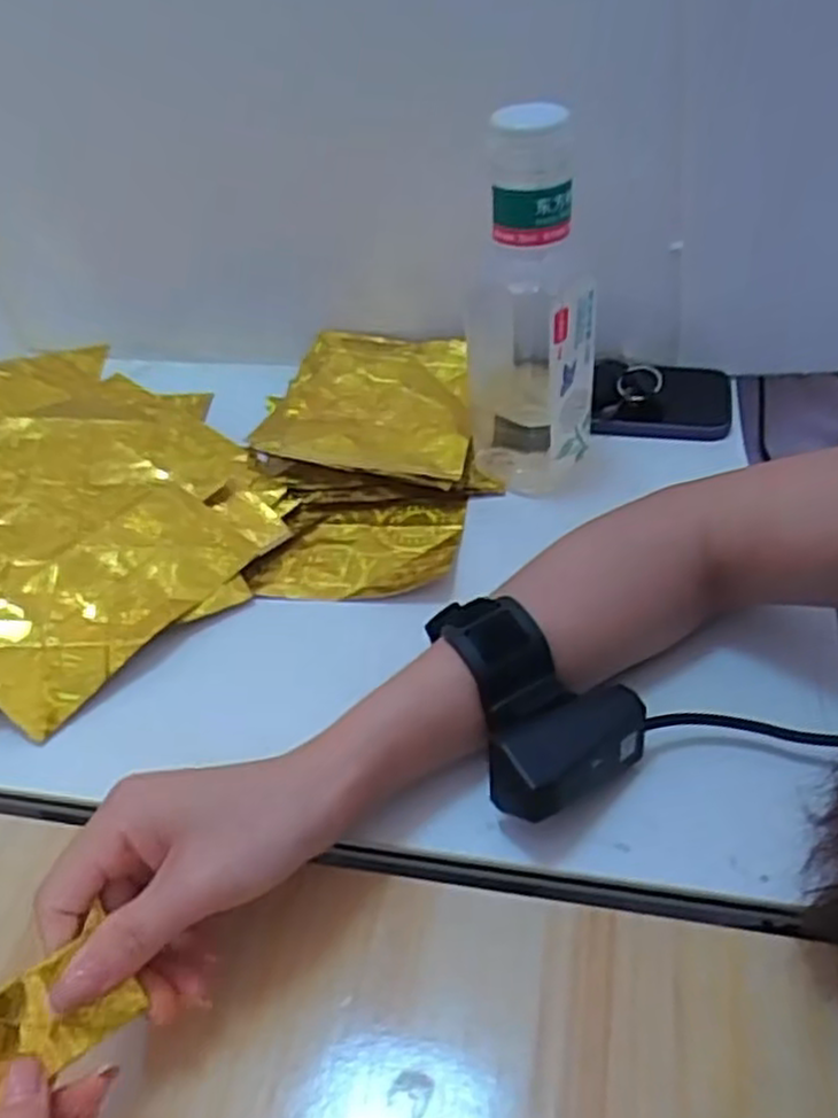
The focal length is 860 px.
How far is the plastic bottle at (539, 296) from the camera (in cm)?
48.0
